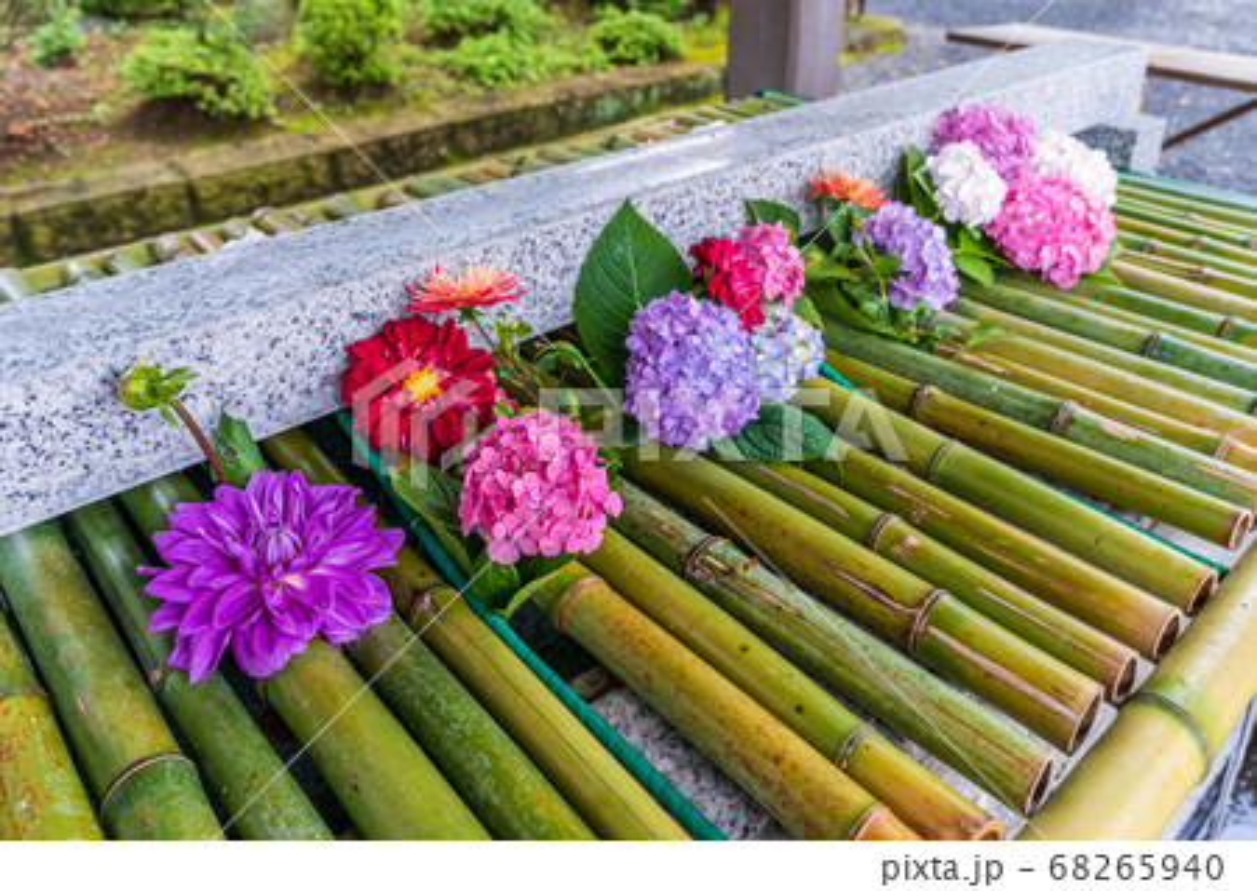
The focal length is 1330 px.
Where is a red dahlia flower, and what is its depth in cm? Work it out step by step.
Position in the image: (420, 386)
Edges: (342, 381), (495, 395)
Apparent size = √((495 − 342)² + (395 − 381)²) = 154 px
Physical size ≈ 11.6 cm
Depth = focal length × physical size / apparent size = 1330 × 11.6 / 154 = 100.2 cm
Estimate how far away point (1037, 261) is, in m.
1.346
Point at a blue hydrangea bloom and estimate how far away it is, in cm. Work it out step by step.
Position in the image: (691, 372)
Edges: (671, 294), (705, 448)
Apparent size = √((705 − 671)² + (448 − 294)²) = 158 px
Physical size ≈ 12.0 cm
Depth = focal length × physical size / apparent size = 1330 × 12.0 / 158 = 101.0 cm
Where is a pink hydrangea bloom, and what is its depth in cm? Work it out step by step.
Position in the image: (537, 490)
Edges: (465, 473), (621, 506)
Apparent size = √((621 − 465)² + (506 − 473)²) = 159 px
Physical size ≈ 10.7 cm
Depth = focal length × physical size / apparent size = 1330 × 10.7 / 159 = 89.5 cm
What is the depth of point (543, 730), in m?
0.819
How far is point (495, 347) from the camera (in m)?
1.048
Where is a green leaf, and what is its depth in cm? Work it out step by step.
Position in the image: (624, 286)
Edges: (596, 361), (646, 222)
Apparent size = √((646 − 596)² + (361 − 222)²) = 148 px
Physical size ≈ 12.4 cm
Depth = focal length × physical size / apparent size = 1330 × 12.4 / 148 = 111.4 cm
